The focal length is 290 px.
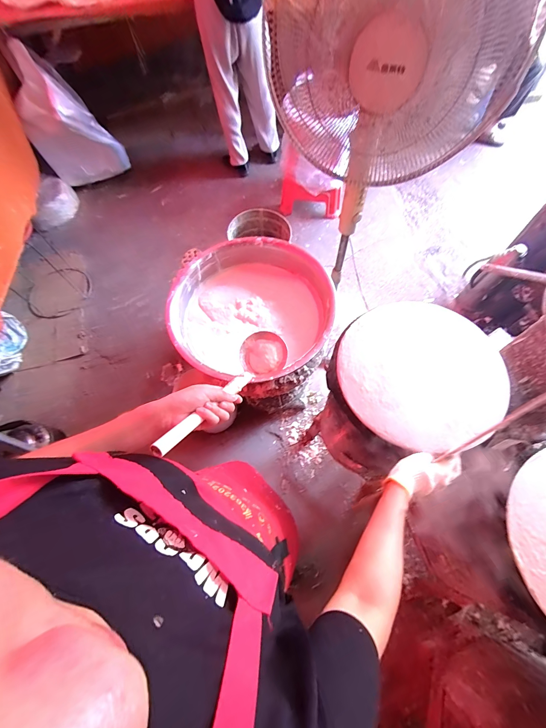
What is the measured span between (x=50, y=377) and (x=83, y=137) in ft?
5.180

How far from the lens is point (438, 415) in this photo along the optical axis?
0.620 m

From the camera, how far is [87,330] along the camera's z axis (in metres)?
1.788

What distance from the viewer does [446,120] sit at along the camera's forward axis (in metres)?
0.621

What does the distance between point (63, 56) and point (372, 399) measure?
276.8 cm

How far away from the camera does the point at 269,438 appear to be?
1.485 meters

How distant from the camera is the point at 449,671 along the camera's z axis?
77.1 cm

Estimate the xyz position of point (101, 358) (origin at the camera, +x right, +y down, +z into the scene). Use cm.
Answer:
(-99.7, -2.8, 173.7)

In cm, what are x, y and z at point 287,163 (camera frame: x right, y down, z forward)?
(10.3, -134.1, 202.8)

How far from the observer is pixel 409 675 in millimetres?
1044

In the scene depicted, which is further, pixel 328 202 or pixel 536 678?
pixel 328 202

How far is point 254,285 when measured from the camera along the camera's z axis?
3.501ft

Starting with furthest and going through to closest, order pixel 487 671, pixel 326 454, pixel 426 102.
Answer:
1. pixel 326 454
2. pixel 487 671
3. pixel 426 102

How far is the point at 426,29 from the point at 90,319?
1941 mm

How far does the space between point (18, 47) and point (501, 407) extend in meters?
2.553

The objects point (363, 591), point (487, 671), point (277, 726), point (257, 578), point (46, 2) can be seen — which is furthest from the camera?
point (46, 2)

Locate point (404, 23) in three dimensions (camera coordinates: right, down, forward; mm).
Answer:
(221, -568, 509)

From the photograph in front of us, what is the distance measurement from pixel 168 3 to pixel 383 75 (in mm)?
1993

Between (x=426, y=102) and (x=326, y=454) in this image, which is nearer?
(x=426, y=102)

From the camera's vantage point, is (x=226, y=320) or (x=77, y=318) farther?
(x=77, y=318)

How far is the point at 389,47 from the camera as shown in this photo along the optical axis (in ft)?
1.757

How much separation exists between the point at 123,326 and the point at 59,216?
3.569 feet

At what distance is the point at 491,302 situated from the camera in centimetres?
171.0
